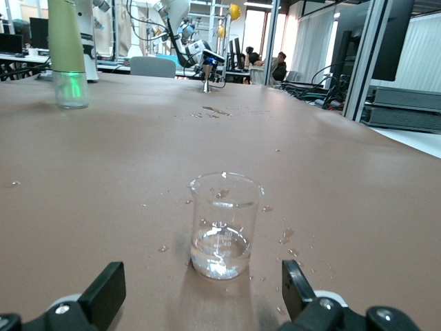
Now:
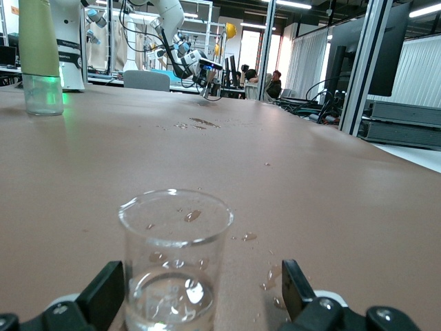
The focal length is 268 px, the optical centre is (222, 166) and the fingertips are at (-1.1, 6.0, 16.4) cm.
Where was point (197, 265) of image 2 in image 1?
[236, 226]
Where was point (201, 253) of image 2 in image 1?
[239, 216]
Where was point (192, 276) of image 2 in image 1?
[234, 231]
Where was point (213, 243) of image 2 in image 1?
[249, 208]
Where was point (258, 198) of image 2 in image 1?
[271, 180]
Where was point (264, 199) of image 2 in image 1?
[277, 180]
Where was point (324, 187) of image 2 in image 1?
[328, 170]
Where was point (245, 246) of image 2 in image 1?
[264, 216]
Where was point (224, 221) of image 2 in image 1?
[257, 193]
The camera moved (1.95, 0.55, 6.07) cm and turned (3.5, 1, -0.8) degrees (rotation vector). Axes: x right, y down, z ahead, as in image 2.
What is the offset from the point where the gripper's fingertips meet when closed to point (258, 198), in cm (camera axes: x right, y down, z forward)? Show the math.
Same point in image 1: (271, 180)
Lens distortion: small
Without the rotation = (271, 180) rotated by (-3.5, -1, 0.8) degrees = (266, 197)
Shift in x = 266 - 258 = 8 px, too small to triangulate
Estimated depth ≈ 29.3 cm
Right of the camera = (x - centre x) · depth / focal length = (258 - 222) · 29.3 / 268 = 3.9 cm
Down from the camera = (y - centre y) · depth / focal length = (198 - 166) · 29.3 / 268 = 3.5 cm
From the fingertips = (right, down, depth) - fingertips = (3.9, 3.5, 29.3) - (-1.1, 6.0, 16.4) = (5.0, -2.5, 12.9) cm
Is that point where the fingertips would close? no
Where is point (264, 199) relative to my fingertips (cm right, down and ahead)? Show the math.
Same point in image 1: (277, 180)
Lens distortion: small
Without the rotation = (277, 180) rotated by (-3.5, -1, 0.8) degrees = (272, 197)
Shift in x = 272 - 264 = 8 px, too small to triangulate
Estimated depth ≈ 29.3 cm
Right of the camera = (x - centre x) · depth / focal length = (264 - 222) · 29.3 / 268 = 4.6 cm
Down from the camera = (y - centre y) · depth / focal length = (199 - 166) · 29.3 / 268 = 3.6 cm
From the fingertips = (right, down, depth) - fingertips = (4.6, 3.6, 29.3) - (-1.1, 6.0, 16.4) = (5.7, -2.4, 12.9) cm
Is that point where the fingertips would close? no
